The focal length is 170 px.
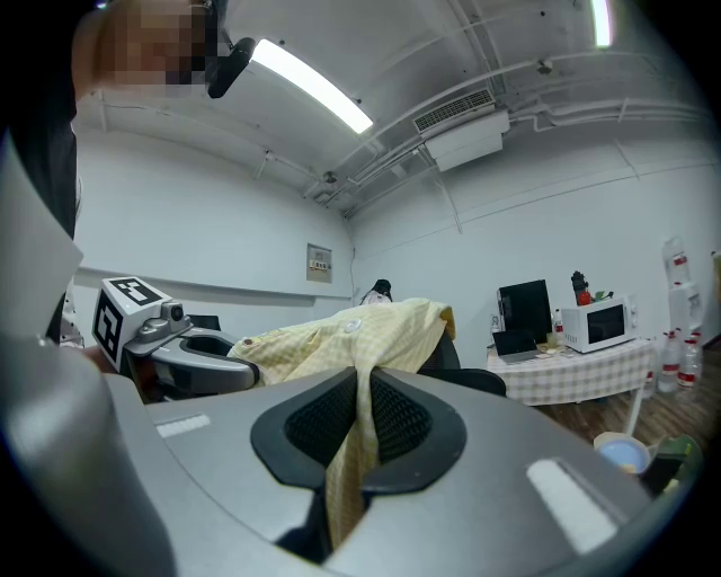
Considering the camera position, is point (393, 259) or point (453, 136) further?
point (393, 259)

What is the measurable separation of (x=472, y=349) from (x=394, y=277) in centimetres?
140.5

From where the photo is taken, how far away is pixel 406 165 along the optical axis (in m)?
2.304

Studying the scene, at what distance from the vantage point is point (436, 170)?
2063 mm

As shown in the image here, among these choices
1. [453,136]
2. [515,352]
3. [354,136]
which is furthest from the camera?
[354,136]

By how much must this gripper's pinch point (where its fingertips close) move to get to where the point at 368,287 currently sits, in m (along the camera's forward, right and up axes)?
(2.684, 0.099, -0.002)

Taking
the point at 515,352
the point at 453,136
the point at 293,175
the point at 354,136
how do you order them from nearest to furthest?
1. the point at 515,352
2. the point at 453,136
3. the point at 354,136
4. the point at 293,175

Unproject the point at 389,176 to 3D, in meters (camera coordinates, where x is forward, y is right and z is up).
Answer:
(2.525, 0.427, 1.787)

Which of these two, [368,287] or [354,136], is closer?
[354,136]

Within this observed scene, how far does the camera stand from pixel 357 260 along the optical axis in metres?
3.005

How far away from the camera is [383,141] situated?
187.3cm

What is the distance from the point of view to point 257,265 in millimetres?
1830

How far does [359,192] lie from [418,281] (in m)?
1.868

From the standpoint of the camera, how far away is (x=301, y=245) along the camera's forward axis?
234.4cm

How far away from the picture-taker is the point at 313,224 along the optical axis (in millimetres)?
2569

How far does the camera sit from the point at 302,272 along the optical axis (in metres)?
2.297

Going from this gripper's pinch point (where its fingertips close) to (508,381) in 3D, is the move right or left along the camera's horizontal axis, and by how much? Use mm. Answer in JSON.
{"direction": "right", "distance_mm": 753}

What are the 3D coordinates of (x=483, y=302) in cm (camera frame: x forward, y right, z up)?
(166.9, 134.4, -20.1)

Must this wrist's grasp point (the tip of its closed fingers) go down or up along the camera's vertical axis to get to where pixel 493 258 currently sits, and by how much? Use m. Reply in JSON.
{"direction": "up", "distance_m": 0.343}

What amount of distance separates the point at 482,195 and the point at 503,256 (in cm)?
80.3

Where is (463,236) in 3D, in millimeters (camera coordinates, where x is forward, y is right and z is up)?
(1869, 1224, 593)

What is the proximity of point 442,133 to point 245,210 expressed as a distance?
2.464 m

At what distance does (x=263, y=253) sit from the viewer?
1.899 m

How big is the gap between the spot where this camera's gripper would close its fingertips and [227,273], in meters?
2.070

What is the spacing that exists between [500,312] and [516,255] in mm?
731

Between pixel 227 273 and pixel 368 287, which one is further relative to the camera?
pixel 368 287

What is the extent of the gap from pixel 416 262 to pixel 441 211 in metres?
0.769
